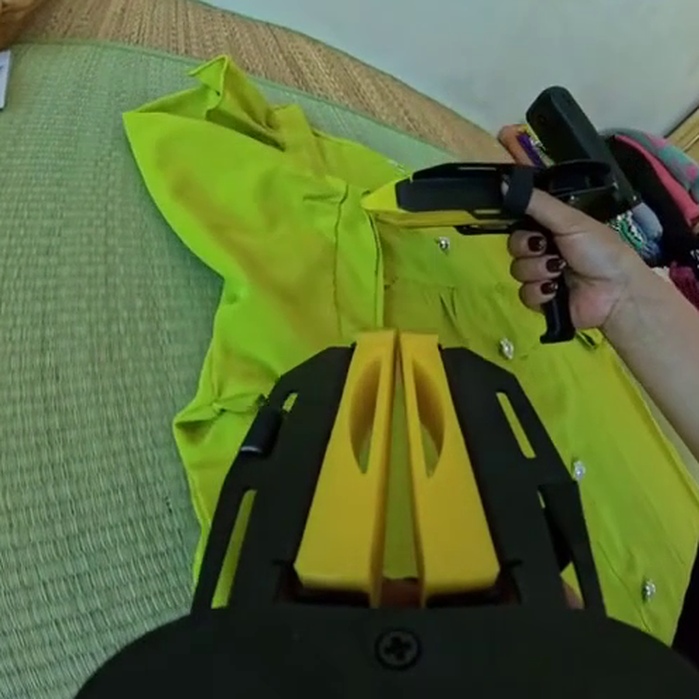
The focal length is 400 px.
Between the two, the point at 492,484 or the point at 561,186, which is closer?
the point at 492,484

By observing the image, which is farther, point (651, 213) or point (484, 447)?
point (651, 213)

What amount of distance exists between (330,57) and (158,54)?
370 mm

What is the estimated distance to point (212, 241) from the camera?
8.60 inches

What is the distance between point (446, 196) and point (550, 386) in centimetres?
24.7

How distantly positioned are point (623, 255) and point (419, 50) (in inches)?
29.68

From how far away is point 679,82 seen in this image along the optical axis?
966mm

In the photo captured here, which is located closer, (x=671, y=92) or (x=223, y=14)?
(x=223, y=14)

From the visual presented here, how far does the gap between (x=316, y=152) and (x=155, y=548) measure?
34.1 centimetres

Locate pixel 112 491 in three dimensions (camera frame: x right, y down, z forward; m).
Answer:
(-0.101, 0.058, 0.146)

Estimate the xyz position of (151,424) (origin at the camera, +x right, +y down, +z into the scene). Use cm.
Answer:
(-9.2, 3.4, 17.1)

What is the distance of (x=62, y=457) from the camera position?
141 millimetres

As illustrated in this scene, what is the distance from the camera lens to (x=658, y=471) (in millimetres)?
406

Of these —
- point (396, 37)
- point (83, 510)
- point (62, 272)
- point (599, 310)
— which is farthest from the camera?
point (396, 37)

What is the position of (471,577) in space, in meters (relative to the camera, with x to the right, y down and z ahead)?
(0.020, 0.039, 0.059)

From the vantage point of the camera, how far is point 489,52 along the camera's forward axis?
743 millimetres

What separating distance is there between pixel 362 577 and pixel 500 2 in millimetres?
1015

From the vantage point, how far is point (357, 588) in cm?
6.1

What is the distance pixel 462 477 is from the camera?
2.99 inches

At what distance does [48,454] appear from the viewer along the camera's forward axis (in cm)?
13.8

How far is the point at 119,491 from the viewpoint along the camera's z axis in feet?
0.483

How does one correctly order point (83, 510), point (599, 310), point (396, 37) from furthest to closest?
1. point (396, 37)
2. point (599, 310)
3. point (83, 510)

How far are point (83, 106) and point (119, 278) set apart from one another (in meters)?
0.187
